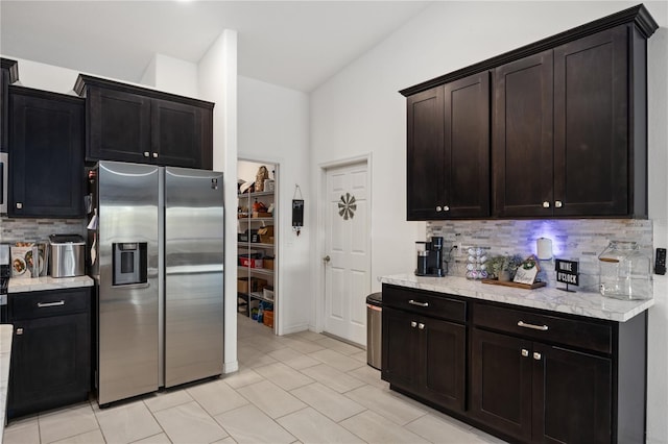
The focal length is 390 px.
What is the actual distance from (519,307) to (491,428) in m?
0.84

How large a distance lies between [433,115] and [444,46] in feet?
2.81

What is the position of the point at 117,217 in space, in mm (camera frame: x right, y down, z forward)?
(-1661, -36, 2998)

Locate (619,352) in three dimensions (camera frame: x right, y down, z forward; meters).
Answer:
(1.46, 0.67, 2.00)

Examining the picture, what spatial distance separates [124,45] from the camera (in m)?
3.78

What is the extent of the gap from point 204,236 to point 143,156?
0.91 meters

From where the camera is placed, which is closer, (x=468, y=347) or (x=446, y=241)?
(x=468, y=347)

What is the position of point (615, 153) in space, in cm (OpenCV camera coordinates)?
(158, -38, 220)

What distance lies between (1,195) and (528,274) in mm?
3855

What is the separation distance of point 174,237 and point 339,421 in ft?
6.34

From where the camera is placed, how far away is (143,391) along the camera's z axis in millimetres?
3104

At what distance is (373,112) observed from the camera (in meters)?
4.20

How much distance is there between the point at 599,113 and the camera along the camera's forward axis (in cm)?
225

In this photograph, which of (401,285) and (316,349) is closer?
(401,285)

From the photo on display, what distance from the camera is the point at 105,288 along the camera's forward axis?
117 inches

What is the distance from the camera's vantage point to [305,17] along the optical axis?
361 centimetres

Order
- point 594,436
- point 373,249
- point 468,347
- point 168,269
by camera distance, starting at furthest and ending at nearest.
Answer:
point 373,249 → point 168,269 → point 468,347 → point 594,436

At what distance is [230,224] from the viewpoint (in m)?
3.65

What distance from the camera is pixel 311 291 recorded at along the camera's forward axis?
507 cm

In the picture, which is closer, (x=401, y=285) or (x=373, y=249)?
(x=401, y=285)

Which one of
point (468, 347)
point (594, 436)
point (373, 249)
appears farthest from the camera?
point (373, 249)

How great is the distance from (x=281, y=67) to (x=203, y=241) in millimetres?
2275

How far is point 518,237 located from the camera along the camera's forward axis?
295 cm
